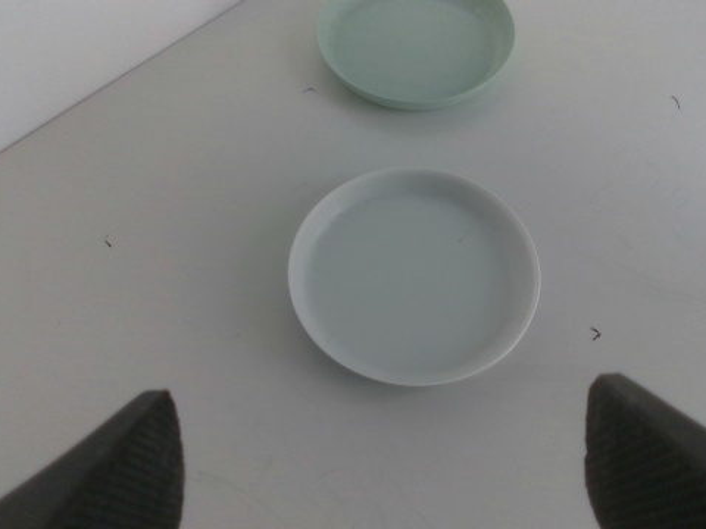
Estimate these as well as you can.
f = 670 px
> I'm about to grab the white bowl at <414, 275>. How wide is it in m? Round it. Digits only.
0.19
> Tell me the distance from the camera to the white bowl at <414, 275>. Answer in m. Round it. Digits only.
0.53
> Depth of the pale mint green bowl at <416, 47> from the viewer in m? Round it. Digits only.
0.68
